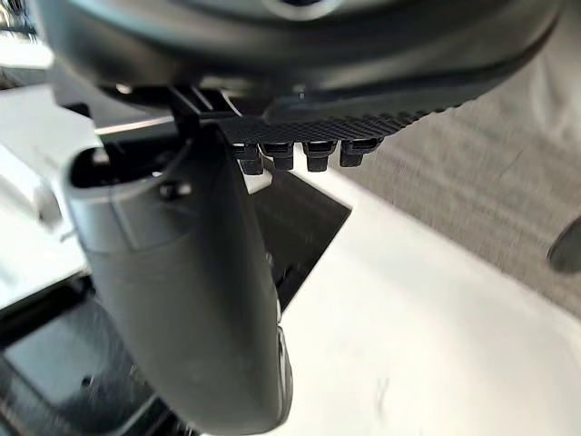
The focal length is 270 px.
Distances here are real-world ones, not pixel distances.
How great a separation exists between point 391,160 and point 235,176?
0.567m

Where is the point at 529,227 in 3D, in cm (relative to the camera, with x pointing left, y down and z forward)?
(-44.8, 1.3, 52.1)

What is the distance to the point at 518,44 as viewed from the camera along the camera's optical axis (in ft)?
0.148

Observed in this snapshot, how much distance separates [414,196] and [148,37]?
606mm

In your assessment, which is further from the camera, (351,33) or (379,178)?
(379,178)

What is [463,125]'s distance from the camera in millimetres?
505

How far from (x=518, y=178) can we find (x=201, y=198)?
626 millimetres

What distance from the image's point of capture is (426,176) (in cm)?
55.8

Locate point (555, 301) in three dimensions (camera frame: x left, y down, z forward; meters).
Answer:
(-0.529, 0.164, 0.550)

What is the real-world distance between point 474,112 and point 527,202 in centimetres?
19.6

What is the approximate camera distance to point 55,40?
0.135ft

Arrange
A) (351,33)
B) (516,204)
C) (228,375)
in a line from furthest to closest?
(516,204) → (228,375) → (351,33)

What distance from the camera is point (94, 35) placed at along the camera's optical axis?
4.0 cm

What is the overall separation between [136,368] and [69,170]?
18.7 cm

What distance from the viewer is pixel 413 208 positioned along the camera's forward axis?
0.586 meters

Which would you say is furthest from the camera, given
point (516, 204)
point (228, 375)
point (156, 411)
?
point (516, 204)

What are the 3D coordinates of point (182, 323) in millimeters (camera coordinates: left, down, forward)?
(23, 21, 55)

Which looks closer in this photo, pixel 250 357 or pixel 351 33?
pixel 351 33

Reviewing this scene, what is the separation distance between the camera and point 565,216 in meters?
0.495

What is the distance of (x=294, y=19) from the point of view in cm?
4.0

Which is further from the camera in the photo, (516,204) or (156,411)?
(516,204)

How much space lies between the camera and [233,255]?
0.059m

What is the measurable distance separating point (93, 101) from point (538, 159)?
645 millimetres
